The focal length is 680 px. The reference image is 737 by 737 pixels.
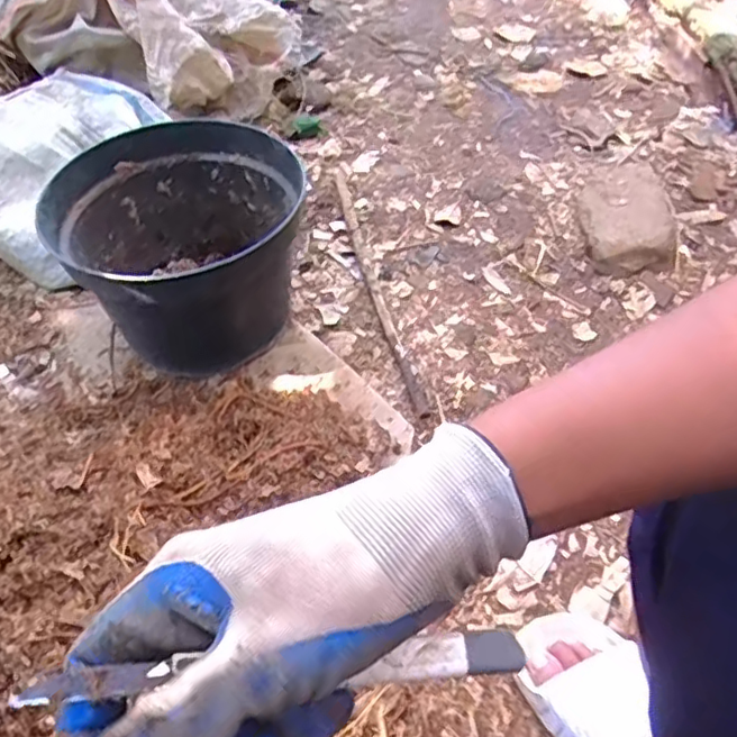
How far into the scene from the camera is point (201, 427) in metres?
0.825

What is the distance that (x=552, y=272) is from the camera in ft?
3.403

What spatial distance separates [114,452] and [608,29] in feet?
4.393

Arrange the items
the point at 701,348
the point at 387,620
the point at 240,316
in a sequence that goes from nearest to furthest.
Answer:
the point at 387,620, the point at 701,348, the point at 240,316

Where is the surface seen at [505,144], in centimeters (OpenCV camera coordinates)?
(24.8, -40.6, 123.5)

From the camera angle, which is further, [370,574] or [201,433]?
[201,433]

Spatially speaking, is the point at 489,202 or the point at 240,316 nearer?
the point at 240,316

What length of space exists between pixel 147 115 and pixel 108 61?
112 millimetres

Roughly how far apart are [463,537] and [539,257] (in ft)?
2.915

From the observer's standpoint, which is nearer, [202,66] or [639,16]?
[202,66]

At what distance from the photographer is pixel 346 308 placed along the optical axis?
985mm

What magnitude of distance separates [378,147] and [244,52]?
0.991 feet

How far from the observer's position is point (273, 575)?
0.689 feet

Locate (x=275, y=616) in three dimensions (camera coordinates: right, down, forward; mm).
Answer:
(-28, 74, 202)

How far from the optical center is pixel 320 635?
20.0 centimetres

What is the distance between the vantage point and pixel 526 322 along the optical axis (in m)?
0.976

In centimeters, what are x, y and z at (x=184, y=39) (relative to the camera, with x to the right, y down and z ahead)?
(-30.3, -54.1, 112.2)

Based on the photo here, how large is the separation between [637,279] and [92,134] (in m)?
0.851

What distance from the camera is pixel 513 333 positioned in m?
0.962

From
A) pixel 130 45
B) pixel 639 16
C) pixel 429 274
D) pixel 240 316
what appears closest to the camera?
pixel 240 316

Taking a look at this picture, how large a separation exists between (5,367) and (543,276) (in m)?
0.785

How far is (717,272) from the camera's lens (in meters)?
1.005

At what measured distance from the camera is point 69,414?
2.858 ft
